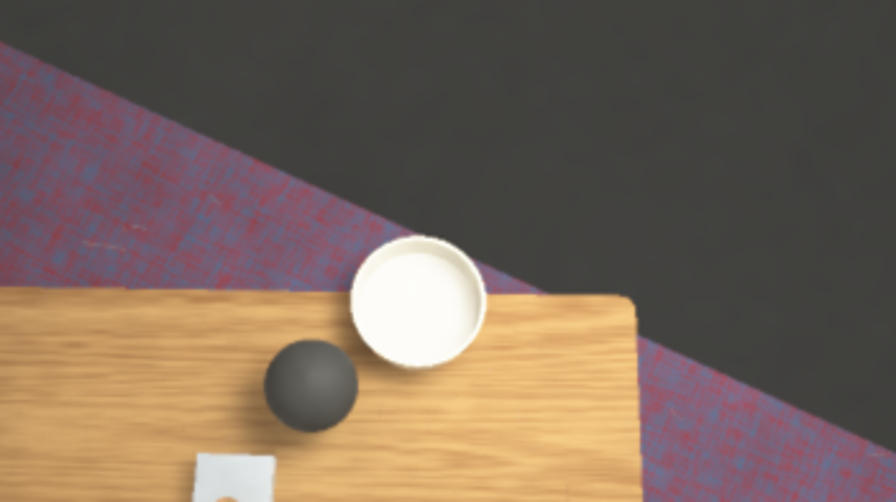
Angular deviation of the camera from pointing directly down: 19°
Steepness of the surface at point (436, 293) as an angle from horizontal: 0°
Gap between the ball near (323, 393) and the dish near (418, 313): 0.018 meters
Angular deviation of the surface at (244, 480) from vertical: 90°
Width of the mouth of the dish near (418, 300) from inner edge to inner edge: 0.093 meters
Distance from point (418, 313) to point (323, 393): 0.114 meters
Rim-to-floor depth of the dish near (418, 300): 0.024 meters
